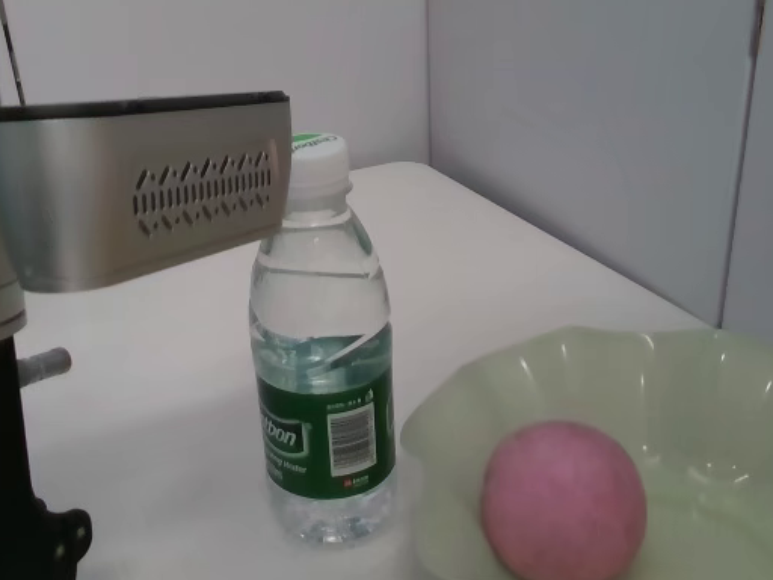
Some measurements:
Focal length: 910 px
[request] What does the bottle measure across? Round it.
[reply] roughly 2 in
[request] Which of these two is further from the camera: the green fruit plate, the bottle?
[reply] the green fruit plate
